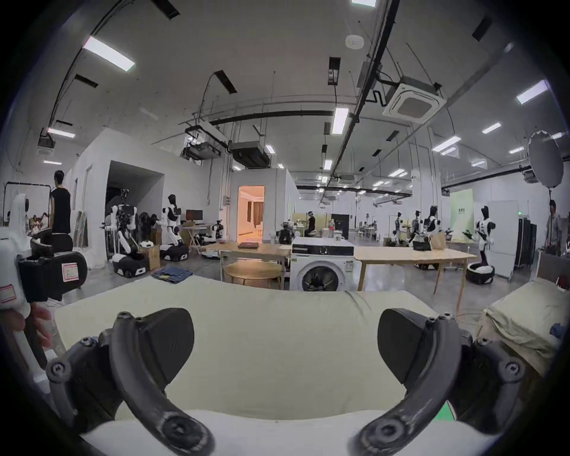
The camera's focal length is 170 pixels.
For this image, determine the depth of point <397, 277>. In feet, please.

9.6 feet

How far do you reckon point <303, 266> is from point <318, 171>? In feet, please.

26.9 feet

Compute the norm of the vector from point <426, 290> to point <319, 294>. In feet, please.

8.0 feet

Between point <264, 107> and point <242, 216>, how far is it? In feet, please.

14.5 feet

camera distance: point <264, 107> less than point <319, 294>? Write 1 for yes and 0 for no.

0

Range to point <303, 266>? In feet, please.

5.0 feet

Let me know whether point <242, 216> is farther from the camera than 50 feet. Write 1 for yes and 0 for no.

0

i need the depth for point <426, 290>
In feet, please.

6.7 feet

